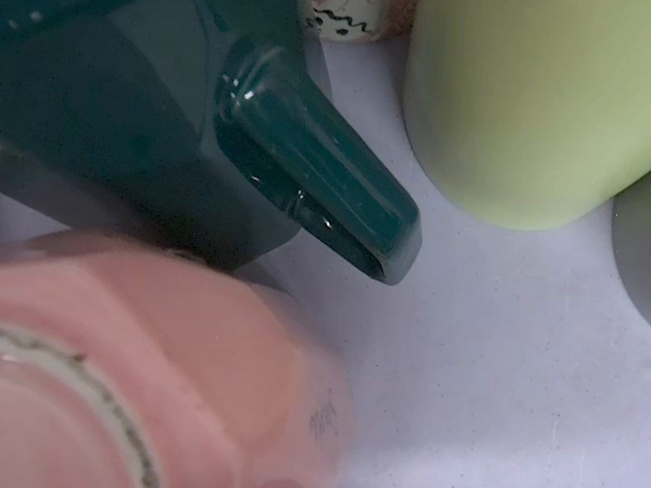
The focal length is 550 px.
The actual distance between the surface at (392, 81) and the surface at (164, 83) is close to 4.6 in.
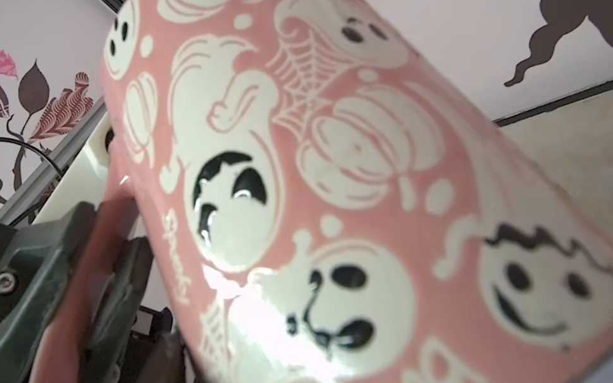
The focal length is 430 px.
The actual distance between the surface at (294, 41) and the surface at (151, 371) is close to 2.6 in.
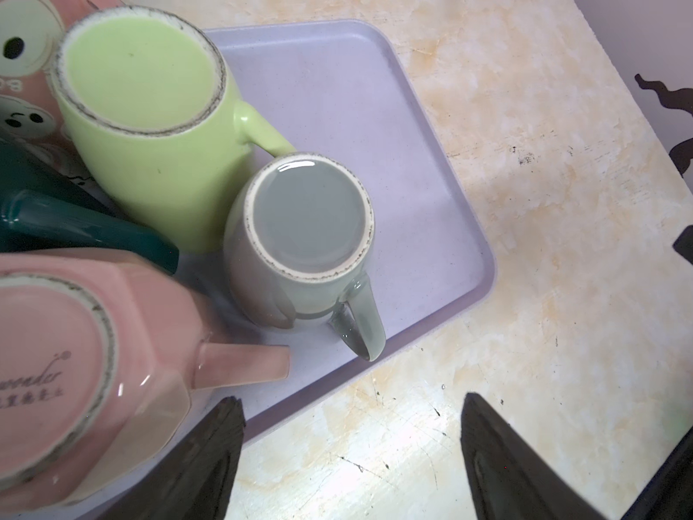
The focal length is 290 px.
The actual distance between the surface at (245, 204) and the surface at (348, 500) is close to 7.3 in.
